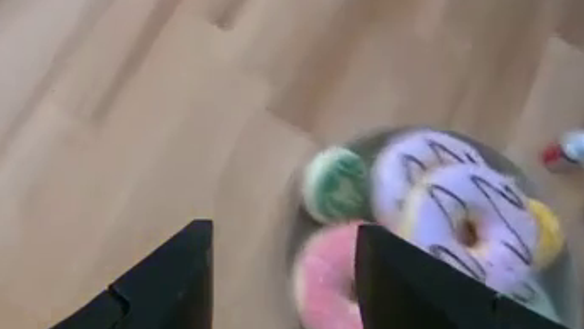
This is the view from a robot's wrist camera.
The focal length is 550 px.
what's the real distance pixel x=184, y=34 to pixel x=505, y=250 25.9 centimetres
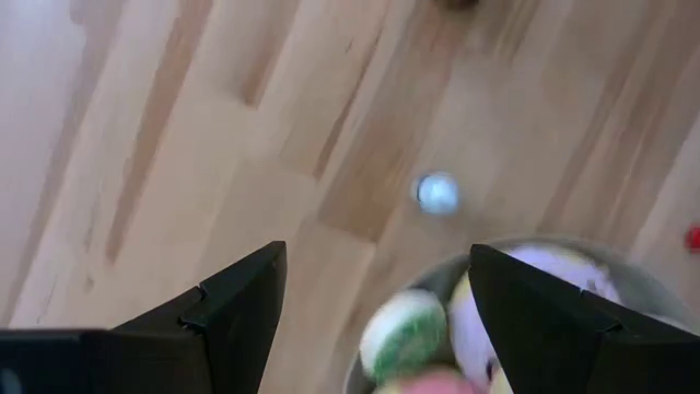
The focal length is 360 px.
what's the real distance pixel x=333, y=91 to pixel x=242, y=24 6.1 centimetres
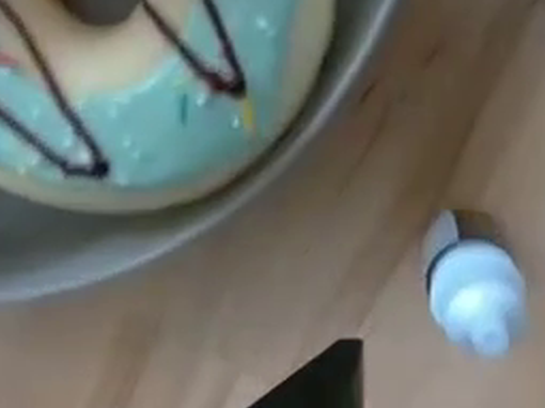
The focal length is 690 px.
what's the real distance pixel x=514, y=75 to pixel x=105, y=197 8.4 centimetres
